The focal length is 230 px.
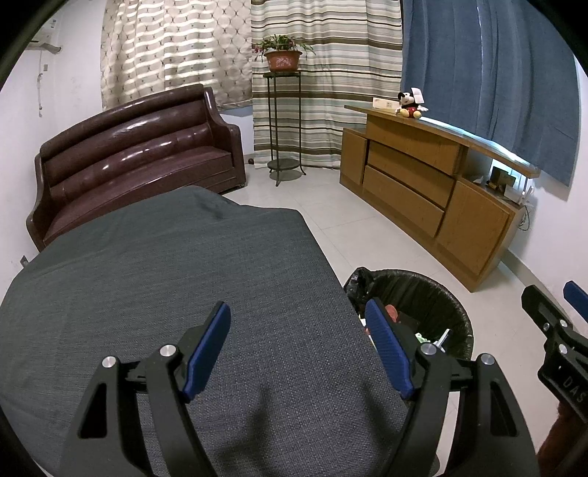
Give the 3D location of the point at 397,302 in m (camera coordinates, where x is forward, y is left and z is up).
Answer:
(0.399, -0.192, -0.105)

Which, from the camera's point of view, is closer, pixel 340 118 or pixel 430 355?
pixel 430 355

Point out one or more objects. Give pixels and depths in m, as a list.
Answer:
- brown sofa (136, 154): 1.358 m
- grey-covered bench (176, 279): 0.247 m
- plant stand (283, 124): 1.753 m

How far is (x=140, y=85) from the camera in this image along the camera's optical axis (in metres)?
1.230

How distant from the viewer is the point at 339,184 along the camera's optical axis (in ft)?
5.798

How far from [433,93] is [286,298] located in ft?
5.442

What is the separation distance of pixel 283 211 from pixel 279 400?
0.936ft

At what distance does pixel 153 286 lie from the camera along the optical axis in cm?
23.5

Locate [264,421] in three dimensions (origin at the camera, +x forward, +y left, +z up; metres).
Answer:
(0.132, 0.025, -0.131)

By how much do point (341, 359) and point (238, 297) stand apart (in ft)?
0.398

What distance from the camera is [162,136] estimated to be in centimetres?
150.4

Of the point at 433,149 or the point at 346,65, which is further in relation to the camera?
the point at 346,65

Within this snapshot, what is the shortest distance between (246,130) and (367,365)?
2243 mm

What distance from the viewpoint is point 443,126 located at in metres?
1.004

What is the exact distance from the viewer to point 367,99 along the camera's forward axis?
4.874 ft

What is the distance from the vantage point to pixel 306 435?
0.405ft

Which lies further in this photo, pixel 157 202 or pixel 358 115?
pixel 358 115

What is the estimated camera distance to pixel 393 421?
0.413ft
